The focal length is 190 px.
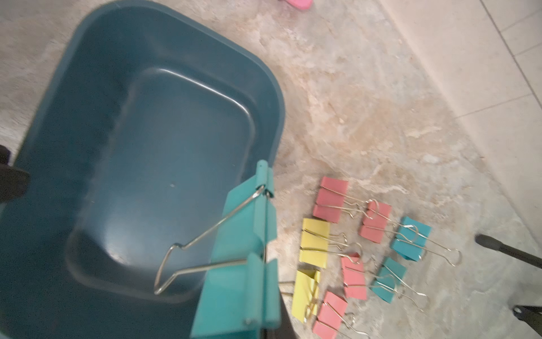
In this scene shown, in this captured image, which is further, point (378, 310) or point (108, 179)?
point (378, 310)

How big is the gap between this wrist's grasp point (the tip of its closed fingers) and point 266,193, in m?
0.044

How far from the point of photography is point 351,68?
0.891ft

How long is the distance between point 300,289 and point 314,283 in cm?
2.1

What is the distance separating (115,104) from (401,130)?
36.6 cm

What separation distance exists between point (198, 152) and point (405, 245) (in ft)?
0.991

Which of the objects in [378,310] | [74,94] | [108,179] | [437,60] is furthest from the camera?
[437,60]

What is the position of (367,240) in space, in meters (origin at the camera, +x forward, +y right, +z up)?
(0.269, 0.149, -0.080)

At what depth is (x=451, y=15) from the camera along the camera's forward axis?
0.882 ft

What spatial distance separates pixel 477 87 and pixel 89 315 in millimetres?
559

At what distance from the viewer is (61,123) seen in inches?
5.31

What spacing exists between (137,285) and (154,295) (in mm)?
20

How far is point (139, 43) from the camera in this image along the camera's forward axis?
16.2 centimetres

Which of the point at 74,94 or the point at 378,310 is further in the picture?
the point at 378,310

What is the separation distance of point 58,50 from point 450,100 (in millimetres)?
535

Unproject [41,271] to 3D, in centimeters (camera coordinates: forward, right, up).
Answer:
(14.6, -17.1, -6.6)

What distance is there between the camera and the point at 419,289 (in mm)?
289

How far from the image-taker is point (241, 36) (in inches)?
9.11

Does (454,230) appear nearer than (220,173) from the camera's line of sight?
No

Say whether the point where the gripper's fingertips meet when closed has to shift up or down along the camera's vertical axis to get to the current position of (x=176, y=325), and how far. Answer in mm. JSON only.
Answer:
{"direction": "down", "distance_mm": 74}

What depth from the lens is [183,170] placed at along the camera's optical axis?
0.205 meters

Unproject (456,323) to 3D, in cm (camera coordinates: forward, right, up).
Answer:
(30.5, 31.4, -21.5)

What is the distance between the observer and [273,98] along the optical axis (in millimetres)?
180

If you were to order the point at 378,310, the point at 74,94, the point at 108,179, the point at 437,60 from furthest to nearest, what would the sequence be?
the point at 437,60 > the point at 378,310 > the point at 108,179 > the point at 74,94

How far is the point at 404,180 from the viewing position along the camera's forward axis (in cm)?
28.9

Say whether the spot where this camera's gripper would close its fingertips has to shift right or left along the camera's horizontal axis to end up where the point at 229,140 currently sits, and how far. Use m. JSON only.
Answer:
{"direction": "left", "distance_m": 0.040}

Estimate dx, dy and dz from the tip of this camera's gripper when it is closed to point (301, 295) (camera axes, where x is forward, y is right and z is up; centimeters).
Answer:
(13.1, 4.5, -7.8)
